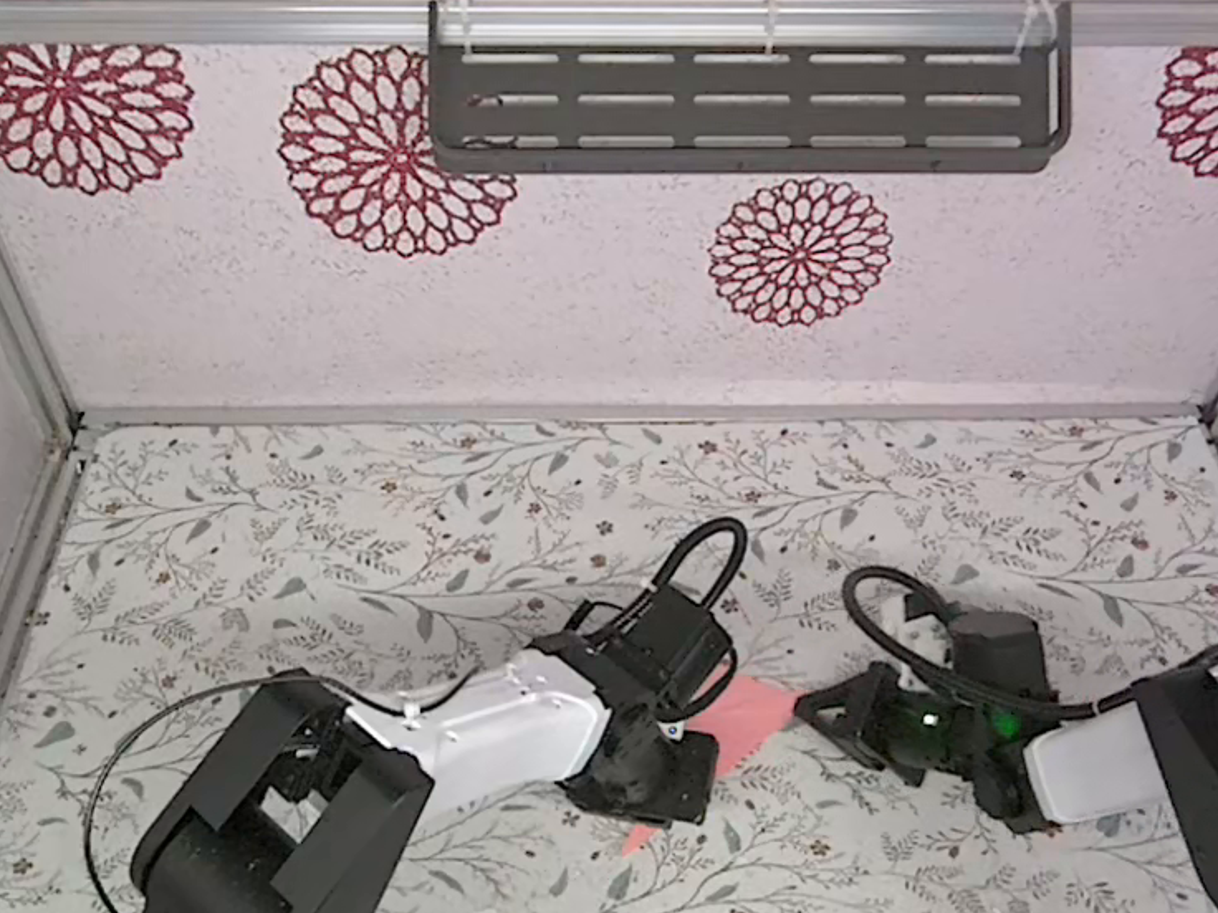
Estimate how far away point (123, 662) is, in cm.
105.7
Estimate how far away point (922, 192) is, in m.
1.111
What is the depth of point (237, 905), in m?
0.526
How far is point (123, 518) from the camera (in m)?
1.164
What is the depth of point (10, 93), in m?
1.007
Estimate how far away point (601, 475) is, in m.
1.190
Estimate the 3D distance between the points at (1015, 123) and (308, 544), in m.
0.700
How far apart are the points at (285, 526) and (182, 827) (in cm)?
63.7
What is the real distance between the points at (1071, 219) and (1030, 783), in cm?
58.0
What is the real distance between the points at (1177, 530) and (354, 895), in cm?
91.8
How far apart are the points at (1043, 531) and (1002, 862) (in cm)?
34.7
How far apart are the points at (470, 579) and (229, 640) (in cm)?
21.7
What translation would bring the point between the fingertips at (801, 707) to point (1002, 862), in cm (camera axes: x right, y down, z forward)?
14.0, 10.8, -8.0
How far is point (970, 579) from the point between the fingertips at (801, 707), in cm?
21.9
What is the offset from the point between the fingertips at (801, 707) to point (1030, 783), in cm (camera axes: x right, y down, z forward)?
10.3, 1.3, -24.5
